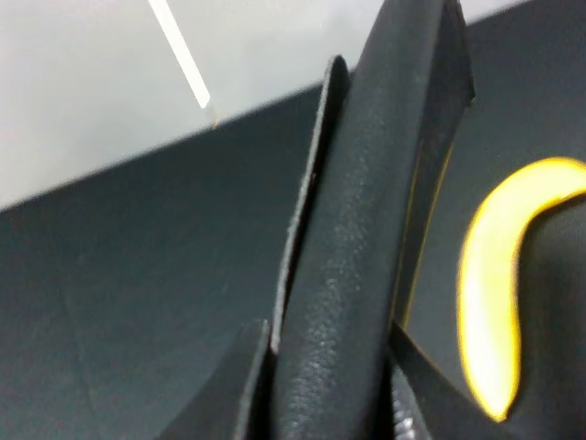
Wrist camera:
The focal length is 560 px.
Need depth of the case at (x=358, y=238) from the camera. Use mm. 98 millimeters
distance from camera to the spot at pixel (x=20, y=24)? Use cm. 37.5 centimeters
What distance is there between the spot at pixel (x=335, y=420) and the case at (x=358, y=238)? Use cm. 3.0 centimeters
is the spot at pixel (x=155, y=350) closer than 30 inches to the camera yes
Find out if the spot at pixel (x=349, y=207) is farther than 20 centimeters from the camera no
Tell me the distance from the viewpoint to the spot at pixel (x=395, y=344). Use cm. 10.8 centimeters
